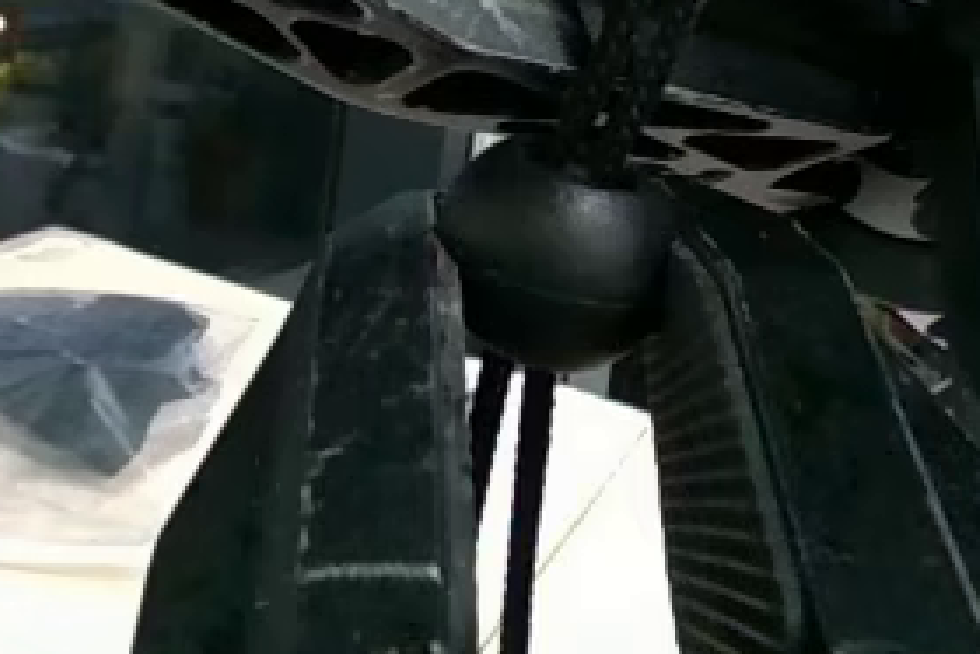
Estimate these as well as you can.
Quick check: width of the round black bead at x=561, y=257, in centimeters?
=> It's about 1.5cm across.
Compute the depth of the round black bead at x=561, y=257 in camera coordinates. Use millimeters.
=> Roughly 88mm.
